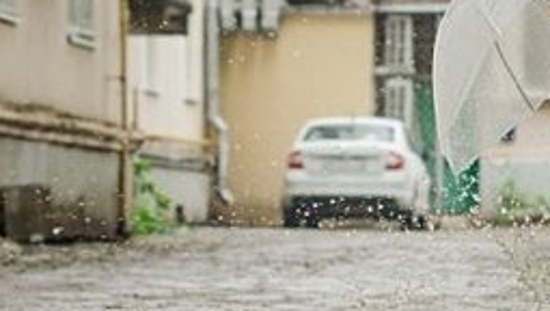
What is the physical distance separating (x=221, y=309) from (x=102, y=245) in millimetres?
11987

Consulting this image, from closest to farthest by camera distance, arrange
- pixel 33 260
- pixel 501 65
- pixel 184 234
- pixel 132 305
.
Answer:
pixel 501 65, pixel 132 305, pixel 33 260, pixel 184 234

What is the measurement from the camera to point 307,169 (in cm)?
3688

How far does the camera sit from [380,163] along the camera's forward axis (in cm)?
3666

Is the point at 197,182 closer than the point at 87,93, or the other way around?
the point at 87,93

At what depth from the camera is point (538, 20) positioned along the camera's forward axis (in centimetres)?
836

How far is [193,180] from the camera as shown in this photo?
39570mm

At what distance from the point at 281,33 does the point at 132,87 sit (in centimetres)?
1093

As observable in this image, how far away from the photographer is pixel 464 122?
8.25 metres

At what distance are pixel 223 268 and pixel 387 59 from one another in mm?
26282

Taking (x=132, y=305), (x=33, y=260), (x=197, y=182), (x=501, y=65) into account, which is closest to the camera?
(x=501, y=65)

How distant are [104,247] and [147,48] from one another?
1136 cm

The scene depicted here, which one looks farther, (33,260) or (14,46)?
(14,46)

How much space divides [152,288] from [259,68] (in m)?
28.7

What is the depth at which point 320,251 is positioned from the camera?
25.0 m

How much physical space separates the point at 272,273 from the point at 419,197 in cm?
1853

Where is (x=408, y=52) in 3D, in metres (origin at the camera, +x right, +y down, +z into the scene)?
(2.35, -1.80, 46.86)

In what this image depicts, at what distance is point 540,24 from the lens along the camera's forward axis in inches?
330

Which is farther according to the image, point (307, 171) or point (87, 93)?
point (307, 171)

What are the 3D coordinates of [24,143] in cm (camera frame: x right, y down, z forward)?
(-248, -12, 2661)

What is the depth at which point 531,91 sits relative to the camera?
27.4 feet

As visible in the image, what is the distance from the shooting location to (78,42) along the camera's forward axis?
29.5 metres

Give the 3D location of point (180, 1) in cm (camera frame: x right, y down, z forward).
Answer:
(-114, -186, 3232)
